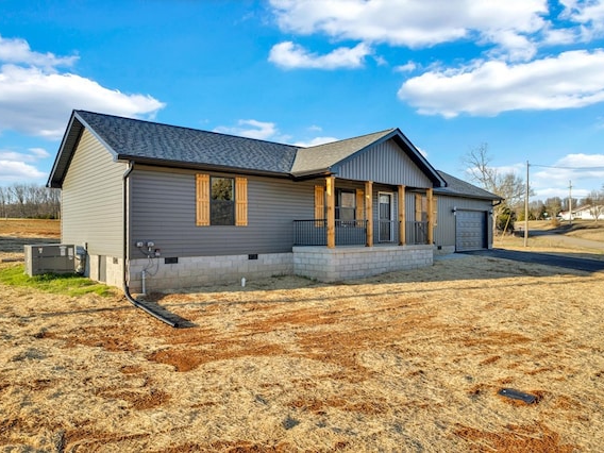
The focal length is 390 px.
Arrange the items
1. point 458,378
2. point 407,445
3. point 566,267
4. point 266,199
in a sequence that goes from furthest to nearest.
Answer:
point 566,267 → point 266,199 → point 458,378 → point 407,445

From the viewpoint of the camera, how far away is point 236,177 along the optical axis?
39.9 feet

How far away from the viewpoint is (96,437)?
3362 mm

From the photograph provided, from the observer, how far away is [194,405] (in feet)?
13.2

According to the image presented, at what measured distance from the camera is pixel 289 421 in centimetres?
372

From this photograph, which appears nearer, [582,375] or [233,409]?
[233,409]

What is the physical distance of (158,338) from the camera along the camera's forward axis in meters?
6.68

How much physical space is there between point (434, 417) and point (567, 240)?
139 feet

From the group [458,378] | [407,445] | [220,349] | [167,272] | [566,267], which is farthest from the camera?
[566,267]

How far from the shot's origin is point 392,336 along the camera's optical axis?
6.88m

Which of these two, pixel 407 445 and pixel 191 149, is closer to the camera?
pixel 407 445

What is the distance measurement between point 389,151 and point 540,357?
9.85m

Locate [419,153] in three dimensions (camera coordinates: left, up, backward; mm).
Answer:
(-4425, 2749, -15004)

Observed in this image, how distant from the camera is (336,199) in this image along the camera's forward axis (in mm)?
15170

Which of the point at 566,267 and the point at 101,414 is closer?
the point at 101,414

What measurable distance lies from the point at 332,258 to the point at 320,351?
6.59 m

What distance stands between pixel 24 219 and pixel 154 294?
42.4 meters

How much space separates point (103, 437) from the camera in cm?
336

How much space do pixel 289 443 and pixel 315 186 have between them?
11591 millimetres

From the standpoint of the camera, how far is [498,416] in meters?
3.96

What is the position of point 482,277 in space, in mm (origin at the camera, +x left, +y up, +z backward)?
(-6228, -1746, -13814)

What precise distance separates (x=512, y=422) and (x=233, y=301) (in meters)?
6.89

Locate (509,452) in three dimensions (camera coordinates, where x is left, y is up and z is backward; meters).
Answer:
(-1.70, -1.85, -3.28)
